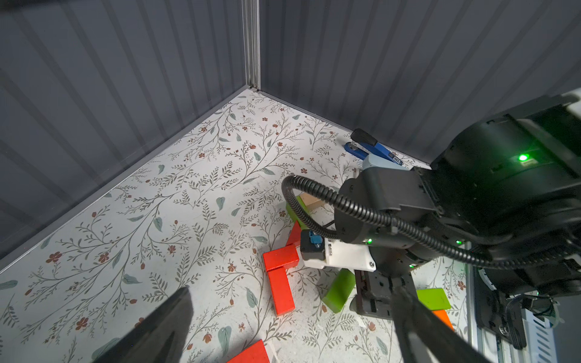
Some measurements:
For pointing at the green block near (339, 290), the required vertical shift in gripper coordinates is down.
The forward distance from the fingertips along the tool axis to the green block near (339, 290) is 15.1 centimeters.
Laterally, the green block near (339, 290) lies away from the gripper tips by 7.7 centimeters right.
